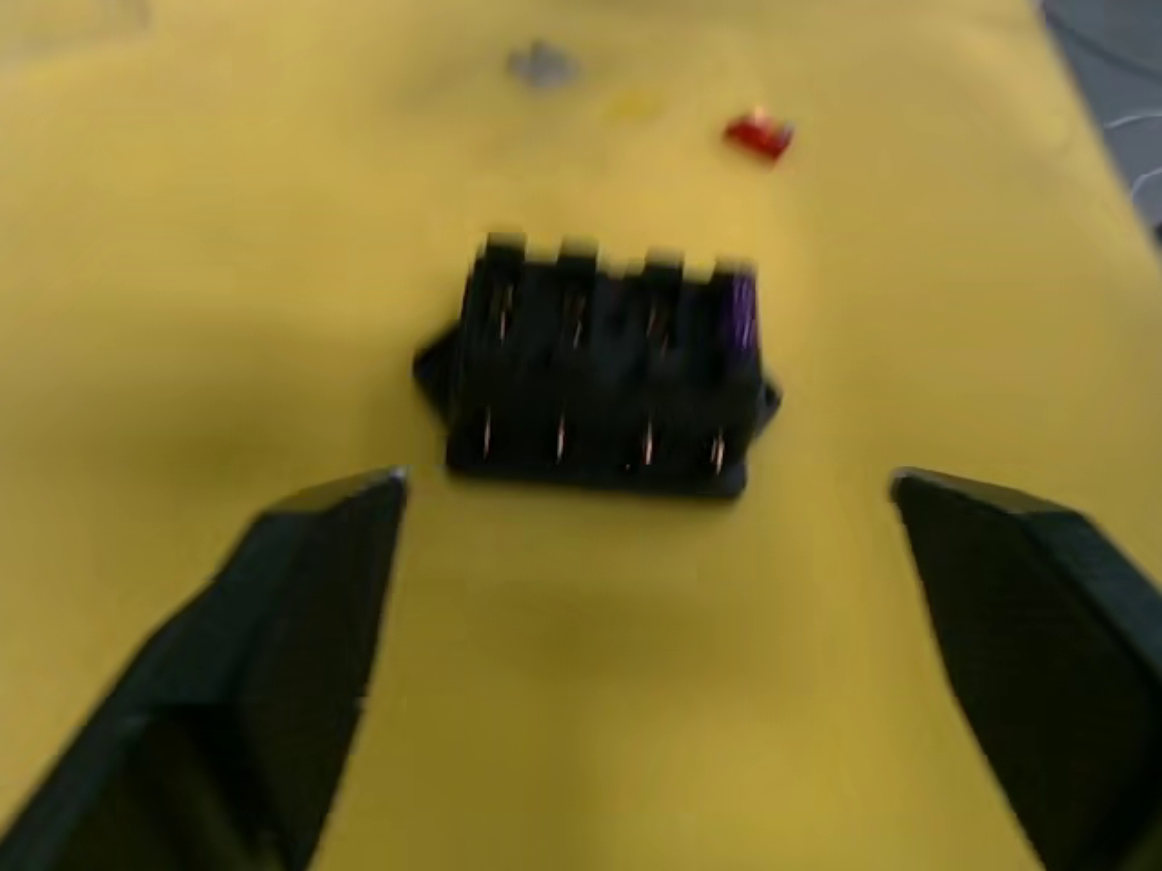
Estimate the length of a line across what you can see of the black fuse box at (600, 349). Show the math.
True span ≈ 4.4 cm
Endpoints: (587, 485), (608, 268)
Span in the image = √((608 - 587)² + (485 - 268)²) = 218 px
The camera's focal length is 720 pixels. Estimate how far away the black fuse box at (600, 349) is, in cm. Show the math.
Depth = focal length · true span / span in the image = 720 · 4.4 / 218 = 14.5 cm
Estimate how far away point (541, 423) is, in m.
0.140
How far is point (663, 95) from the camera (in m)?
0.216
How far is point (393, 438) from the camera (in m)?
0.150
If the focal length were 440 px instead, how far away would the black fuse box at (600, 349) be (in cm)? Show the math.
Depth = focal length · true span / span in the image = 440 · 4.4 / 218 = 8.9 cm
